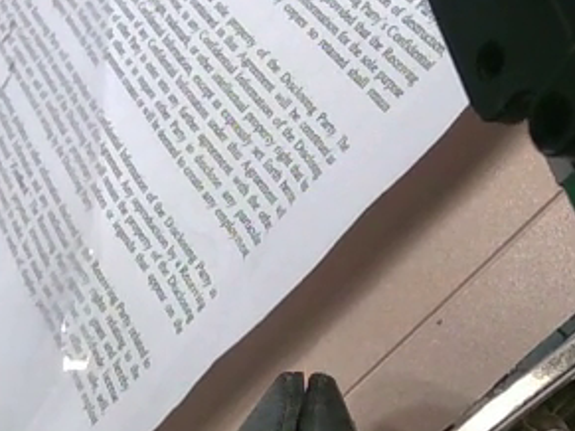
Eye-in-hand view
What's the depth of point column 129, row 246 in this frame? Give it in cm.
21.3 centimetres
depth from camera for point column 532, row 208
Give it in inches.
6.0 inches
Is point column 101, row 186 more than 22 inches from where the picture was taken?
Nope
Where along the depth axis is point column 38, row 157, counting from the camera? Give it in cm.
24.8 centimetres
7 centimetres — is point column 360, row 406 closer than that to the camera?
Nope
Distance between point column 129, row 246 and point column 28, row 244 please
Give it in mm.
43 millimetres
